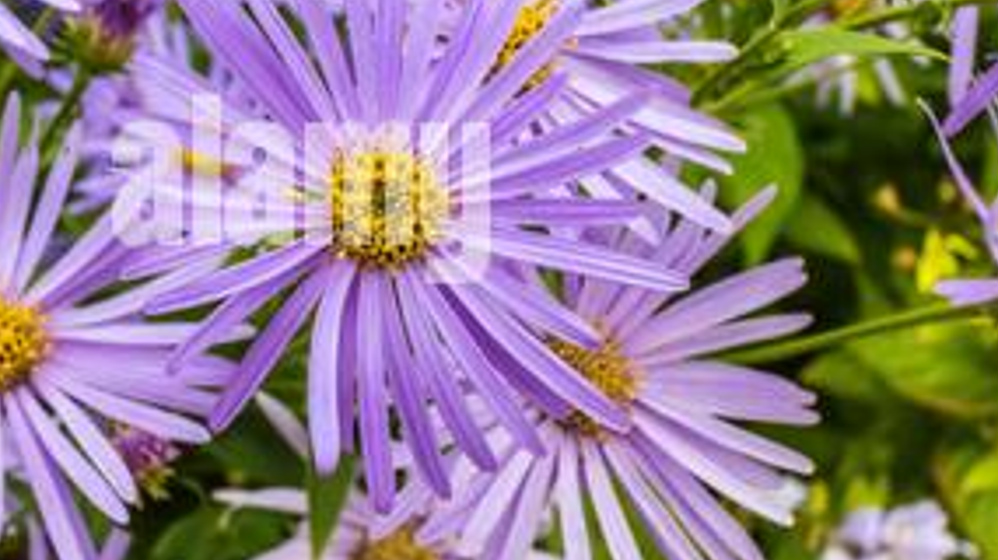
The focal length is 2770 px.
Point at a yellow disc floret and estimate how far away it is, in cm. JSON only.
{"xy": [386, 208], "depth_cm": 24.4}
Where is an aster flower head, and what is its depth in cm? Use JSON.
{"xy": [397, 197], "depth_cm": 24.3}
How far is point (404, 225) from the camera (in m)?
0.24
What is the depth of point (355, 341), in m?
0.24
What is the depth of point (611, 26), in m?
0.26
